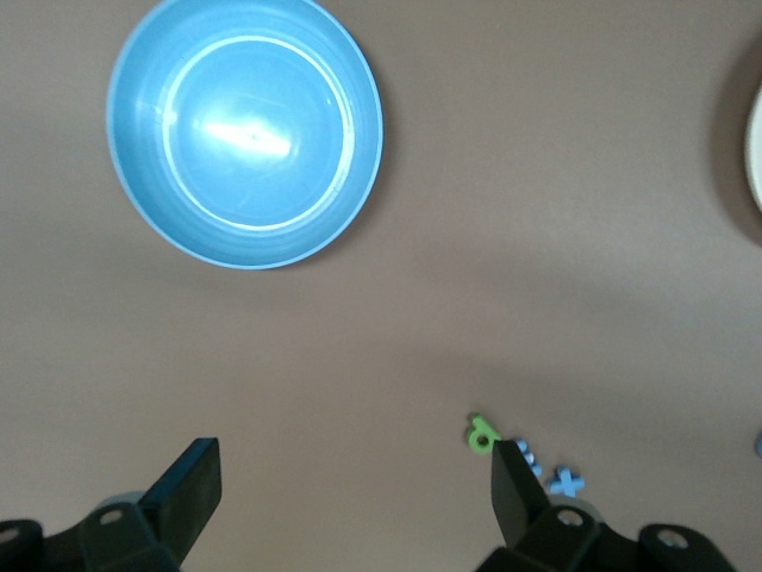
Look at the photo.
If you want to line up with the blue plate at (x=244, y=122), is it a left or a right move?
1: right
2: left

2

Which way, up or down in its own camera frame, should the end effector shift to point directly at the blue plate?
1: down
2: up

2

